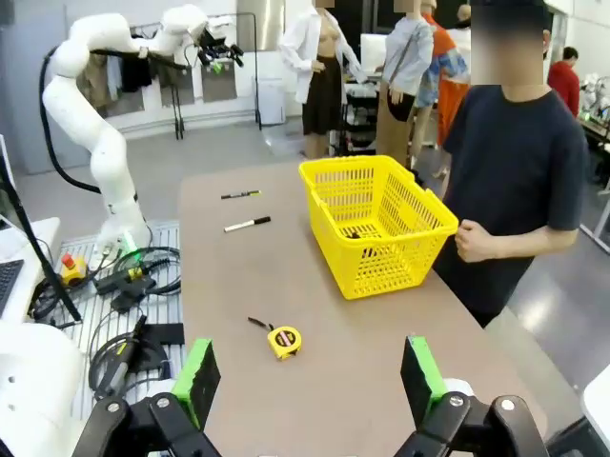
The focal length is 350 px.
(1) Let me know the depth of pixel (295, 111). Report lengths in metres.
Solution: Approx. 4.48 m
(2) Pixel (35, 61) is how far from the camera in metres?
Solution: Approx. 2.67 m
(3) Would you say pixel (585, 392) sits under 0.95 m away from the camera?
Solution: Yes
